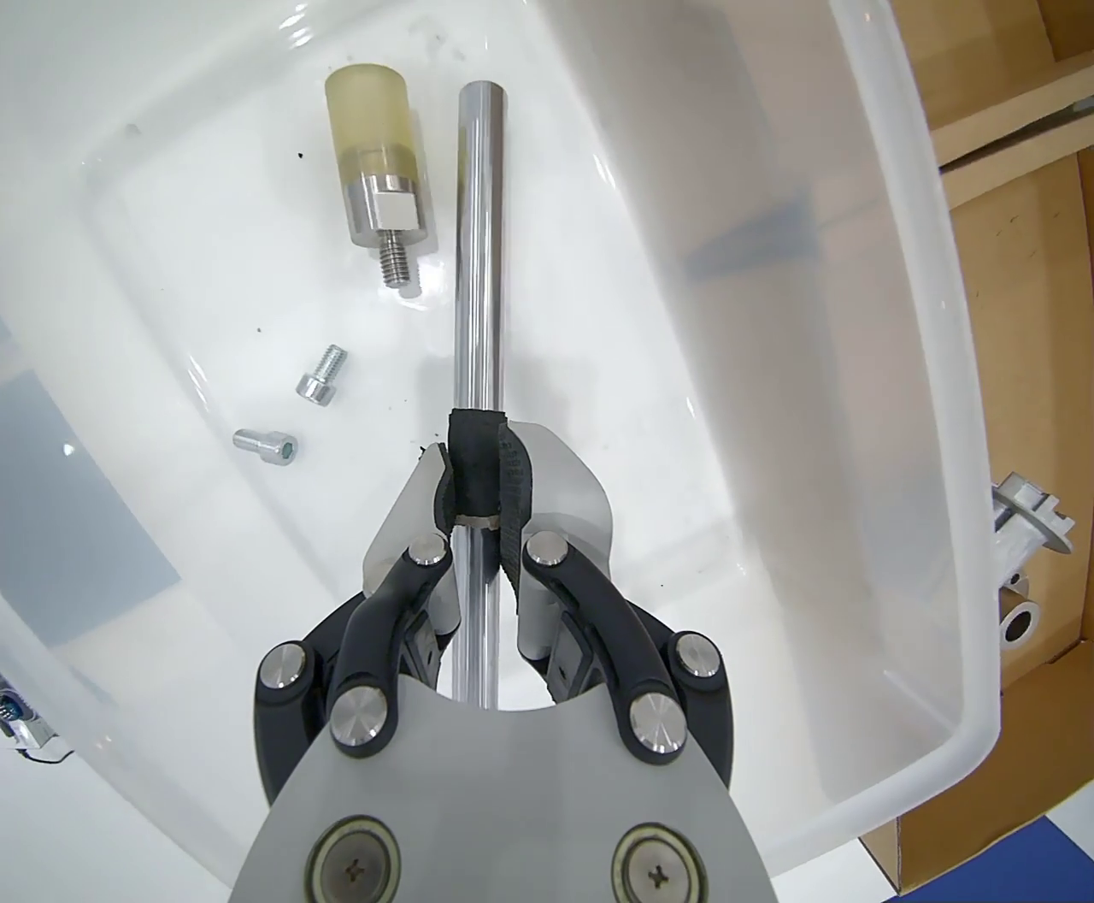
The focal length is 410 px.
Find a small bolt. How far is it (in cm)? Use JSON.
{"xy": [317, 386], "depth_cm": 15.7}
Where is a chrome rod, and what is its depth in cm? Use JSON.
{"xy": [480, 98], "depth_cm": 12.8}
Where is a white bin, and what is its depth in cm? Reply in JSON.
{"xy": [738, 321], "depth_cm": 13.7}
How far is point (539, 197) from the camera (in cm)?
14.6
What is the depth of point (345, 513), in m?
0.172
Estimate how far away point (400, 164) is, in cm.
12.7
